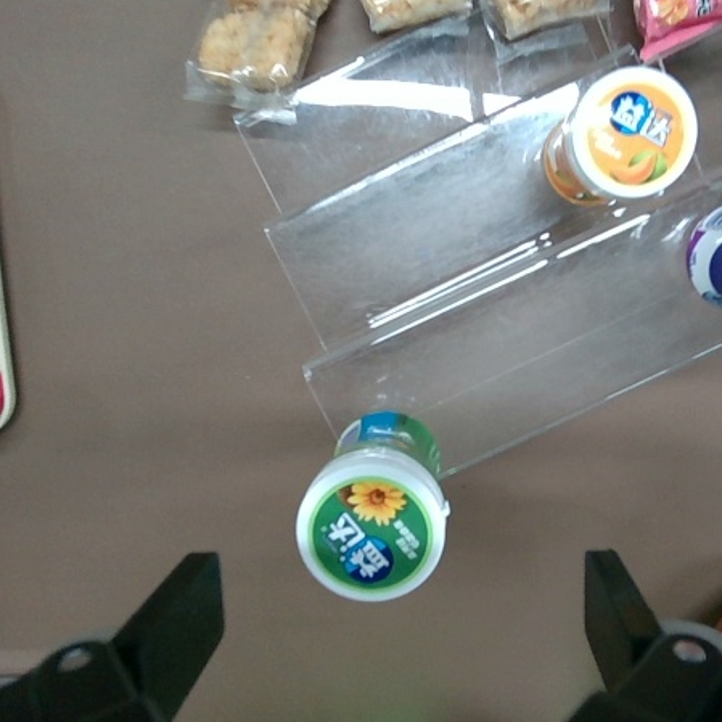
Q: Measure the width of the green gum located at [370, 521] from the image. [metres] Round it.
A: About 0.05 m
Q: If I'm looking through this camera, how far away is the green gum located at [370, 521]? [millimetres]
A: About 223 mm
